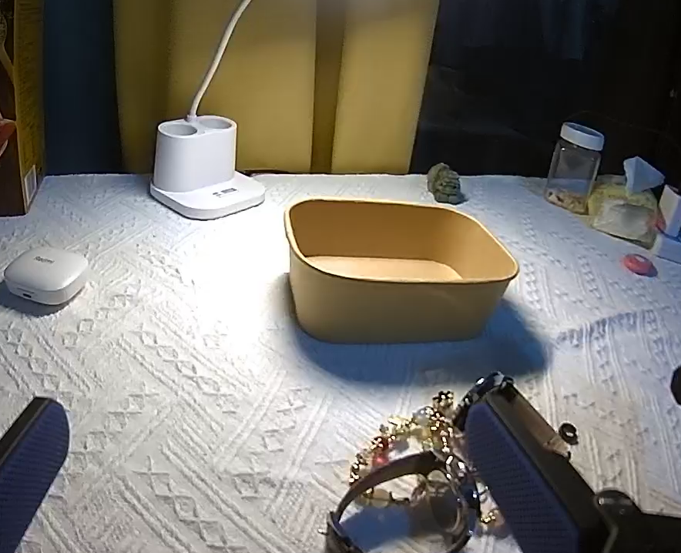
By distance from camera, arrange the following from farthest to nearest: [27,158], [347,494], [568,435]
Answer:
[27,158], [568,435], [347,494]

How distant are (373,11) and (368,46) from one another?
4.4 centimetres

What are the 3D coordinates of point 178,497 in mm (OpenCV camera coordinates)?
(-72, 105, 195)

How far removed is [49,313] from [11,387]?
7.4cm

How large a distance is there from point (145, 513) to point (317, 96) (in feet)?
1.642

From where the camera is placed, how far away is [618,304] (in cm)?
42.1

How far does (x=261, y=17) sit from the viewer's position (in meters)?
0.451

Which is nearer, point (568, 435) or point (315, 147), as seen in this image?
point (568, 435)

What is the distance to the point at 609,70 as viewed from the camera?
721 millimetres

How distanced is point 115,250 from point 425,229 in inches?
10.37

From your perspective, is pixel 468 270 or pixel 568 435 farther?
pixel 468 270

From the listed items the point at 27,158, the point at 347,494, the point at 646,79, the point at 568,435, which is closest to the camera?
the point at 347,494

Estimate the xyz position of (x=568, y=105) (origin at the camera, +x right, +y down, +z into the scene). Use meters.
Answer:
(0.408, -0.288, 0.721)

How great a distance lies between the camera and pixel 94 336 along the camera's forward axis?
0.889ft

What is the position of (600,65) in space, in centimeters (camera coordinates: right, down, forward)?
(49.1, -37.1, 70.8)

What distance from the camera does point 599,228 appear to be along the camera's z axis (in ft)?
1.869

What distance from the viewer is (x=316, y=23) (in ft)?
1.619

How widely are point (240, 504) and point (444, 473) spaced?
0.323ft

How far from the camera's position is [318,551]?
0.187 meters

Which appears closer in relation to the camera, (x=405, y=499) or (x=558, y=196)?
(x=405, y=499)

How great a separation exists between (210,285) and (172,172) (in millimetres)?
159

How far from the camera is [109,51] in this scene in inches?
17.78

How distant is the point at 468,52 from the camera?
0.603 m
